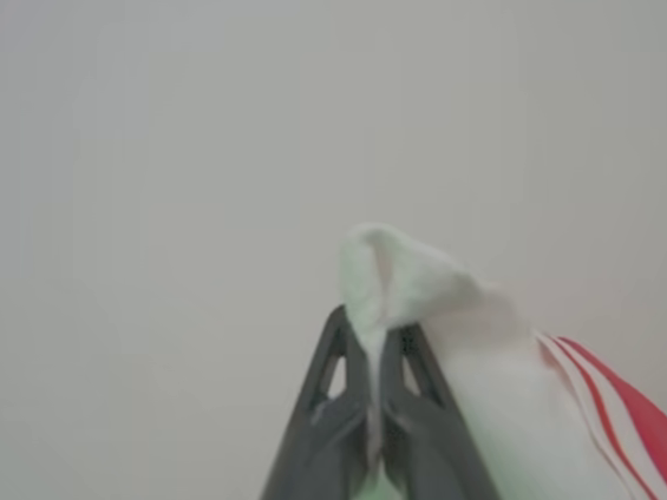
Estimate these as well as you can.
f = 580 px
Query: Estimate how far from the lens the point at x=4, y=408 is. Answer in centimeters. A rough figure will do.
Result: 35 cm
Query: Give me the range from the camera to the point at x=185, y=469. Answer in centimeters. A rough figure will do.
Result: 36 cm
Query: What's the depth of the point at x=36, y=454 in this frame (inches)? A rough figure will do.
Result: 14 in
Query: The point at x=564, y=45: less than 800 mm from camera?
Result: yes
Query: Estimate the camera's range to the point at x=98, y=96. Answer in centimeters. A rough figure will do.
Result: 36 cm
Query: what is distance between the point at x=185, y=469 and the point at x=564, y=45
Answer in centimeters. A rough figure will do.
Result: 36 cm
